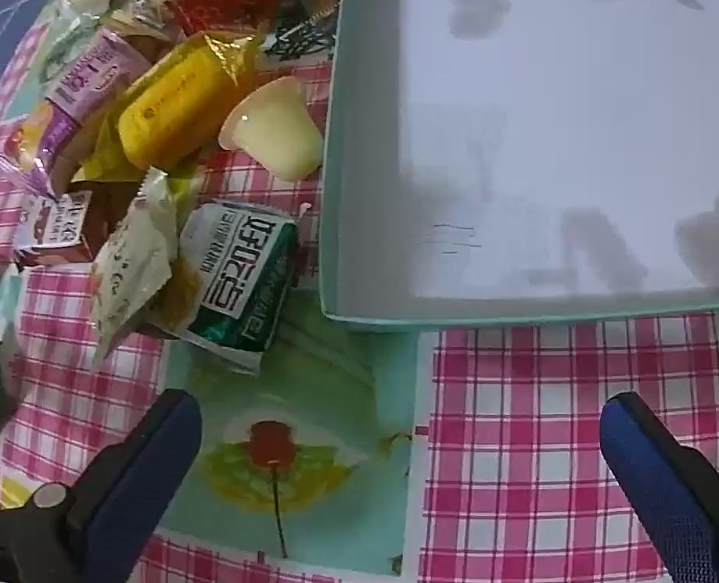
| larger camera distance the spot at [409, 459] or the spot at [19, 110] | The spot at [19, 110] |
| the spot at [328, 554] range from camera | 16.5 cm |
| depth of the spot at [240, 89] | 20.8 cm |
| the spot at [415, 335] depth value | 19.0 cm |
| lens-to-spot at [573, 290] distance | 17.9 cm |
